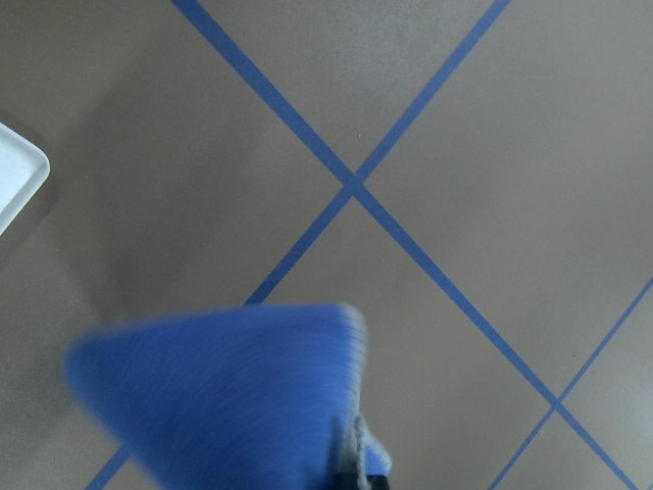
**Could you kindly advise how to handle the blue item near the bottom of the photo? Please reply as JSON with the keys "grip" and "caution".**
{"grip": "pinch gently and keep a steady hold", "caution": "avoid snagging or dragging it across the surface"}

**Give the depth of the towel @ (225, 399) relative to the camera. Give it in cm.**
16.4 cm

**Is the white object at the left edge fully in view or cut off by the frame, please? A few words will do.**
Cut off by the frame

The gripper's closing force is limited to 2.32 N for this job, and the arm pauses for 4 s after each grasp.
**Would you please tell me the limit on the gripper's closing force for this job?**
The gripper's closing force is limited to 2.32 N.

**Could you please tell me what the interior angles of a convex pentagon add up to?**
540 degrees

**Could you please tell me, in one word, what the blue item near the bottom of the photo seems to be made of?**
Fabric

